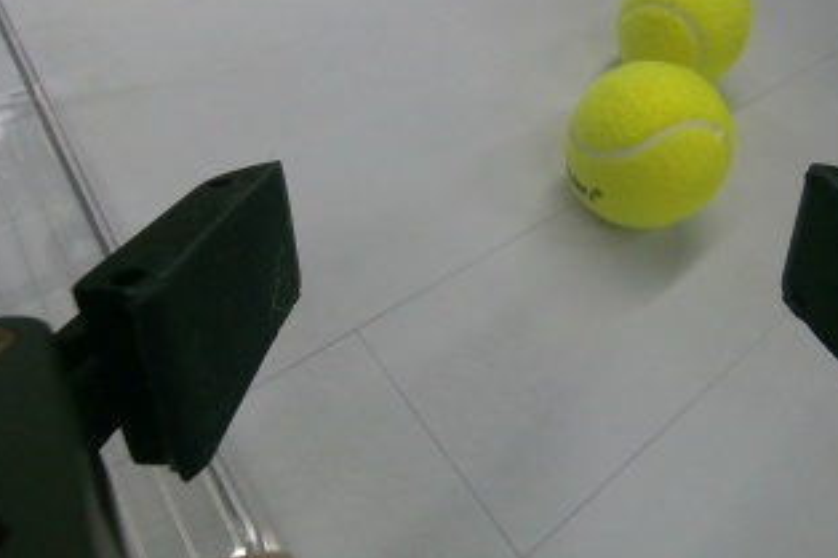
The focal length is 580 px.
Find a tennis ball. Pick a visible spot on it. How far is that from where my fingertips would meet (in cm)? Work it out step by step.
Where the fingertips would meet: pixel (529, 218), depth ≈ 10.8 cm
Tennis ball: pixel (647, 142), depth ≈ 20.6 cm
Ahead = object depth - fingertip depth = 20.6 - 10.8 = 9.8 cm
Right of the fingertips ≈ 4.6 cm
Down from the fingertips ≈ -3.1 cm
Distance = √(ahead² + right² + down²) = √(9.8² + 4.6² + (-3.1)²) = 11.3 cm
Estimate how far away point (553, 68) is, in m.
0.314
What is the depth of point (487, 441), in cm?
18.4
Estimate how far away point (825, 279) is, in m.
0.087
